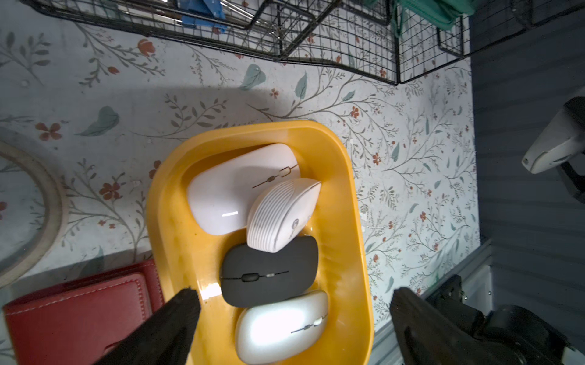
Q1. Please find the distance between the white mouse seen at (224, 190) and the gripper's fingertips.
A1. 0.104 meters

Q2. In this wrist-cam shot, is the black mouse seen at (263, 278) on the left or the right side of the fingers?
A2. left

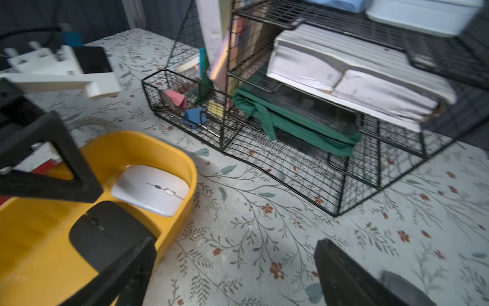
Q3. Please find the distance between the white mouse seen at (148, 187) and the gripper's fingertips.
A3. 0.188 meters

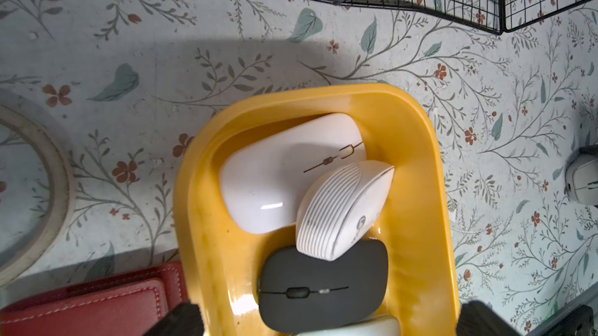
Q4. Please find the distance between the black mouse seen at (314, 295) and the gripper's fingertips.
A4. 0.101 meters

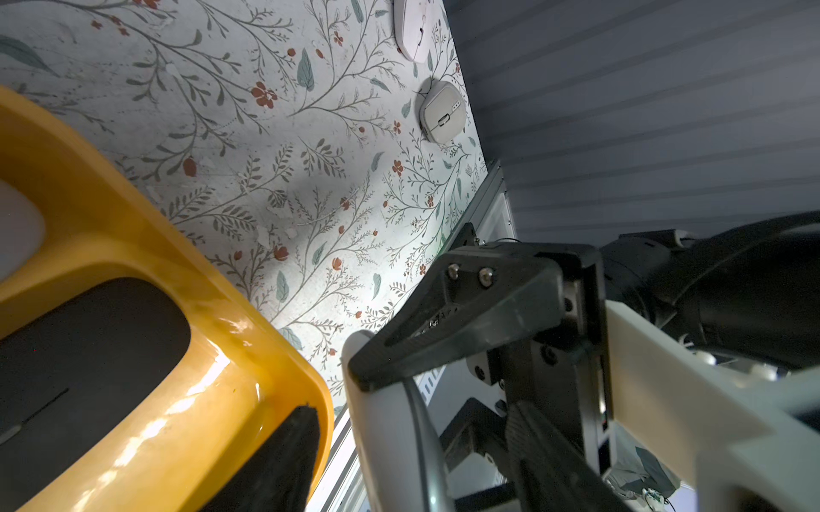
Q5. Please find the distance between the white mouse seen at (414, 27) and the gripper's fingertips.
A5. 0.389 meters

